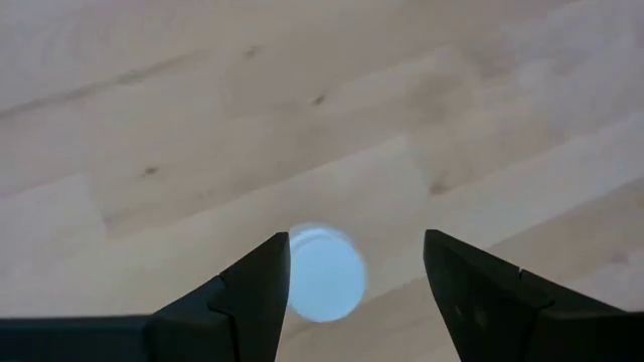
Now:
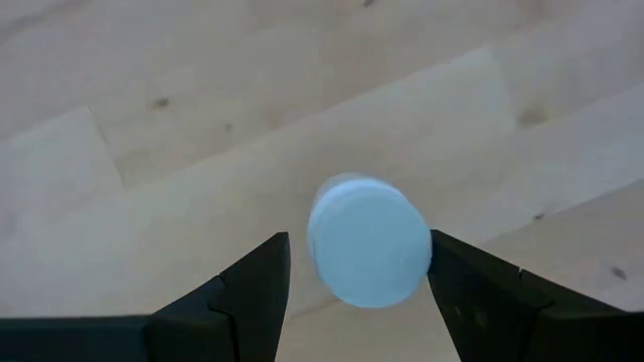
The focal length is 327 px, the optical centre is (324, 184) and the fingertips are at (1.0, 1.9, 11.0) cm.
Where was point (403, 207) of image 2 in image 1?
[351, 250]
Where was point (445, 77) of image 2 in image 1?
[375, 157]
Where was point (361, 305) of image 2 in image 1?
[320, 320]
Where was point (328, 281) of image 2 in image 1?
[295, 305]
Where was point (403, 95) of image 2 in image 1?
[345, 169]
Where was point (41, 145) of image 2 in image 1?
[38, 203]
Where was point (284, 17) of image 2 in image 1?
[253, 110]
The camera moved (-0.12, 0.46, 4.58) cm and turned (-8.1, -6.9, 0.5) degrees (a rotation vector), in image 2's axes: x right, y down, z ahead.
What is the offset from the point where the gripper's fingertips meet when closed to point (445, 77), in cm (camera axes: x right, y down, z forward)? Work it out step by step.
Match in image 1: (375, 157)
Lens distortion: small
With the camera's turn undone = (375, 157) rotated by (8.1, 6.9, -0.5) degrees = (418, 107)
Parallax in y = 107 - 77 = 30 px
Pixels from centre = 107 - 184 = -77 px
Depth = (focal length × move down - pixels from centre × move ahead) / parallax = (327 × 0.46 - (-77) × 4.58) / 30 = (150.42 - (-352.66)) / 30 = 503.08 / 30 = 16.8 cm
Right of the camera = (x - centre x) × depth / focal length = (445 - 324) × 16.8 / 327 = 6.2 cm
Down from the camera = (y - centre y) × depth / focal length = (77 - 184) × 16.8 / 327 = -5.5 cm
Offset = (right, down, depth) - fingertips = (6.2, -5.5, 16.8) - (1.0, 1.9, 11.0) = (5.2, -7.4, 5.8) cm
Between the fingers? no
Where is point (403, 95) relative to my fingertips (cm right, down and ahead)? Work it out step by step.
Match in image 1: (345, 169)
Lens distortion: small
With the camera's turn undone = (345, 169) rotated by (8.1, 6.9, -0.5) degrees = (385, 121)
Parallax in y = 121 - 95 = 26 px
Pixels from centre = 121 - 184 = -63 px
Depth = (focal length × move down - pixels from centre × move ahead) / parallax = (327 × 0.46 - (-63) × 4.58) / 26 = (150.42 - (-288.54)) / 26 = 438.96 / 26 = 16.9 cm
Right of the camera = (x - centre x) × depth / focal length = (403 - 324) × 16.9 / 327 = 4.1 cm
Down from the camera = (y - centre y) × depth / focal length = (95 - 184) × 16.9 / 327 = -4.6 cm
Offset = (right, down, depth) - fingertips = (4.1, -4.6, 16.9) - (1.0, 1.9, 11.0) = (3.1, -6.5, 5.9) cm
Between the fingers? no
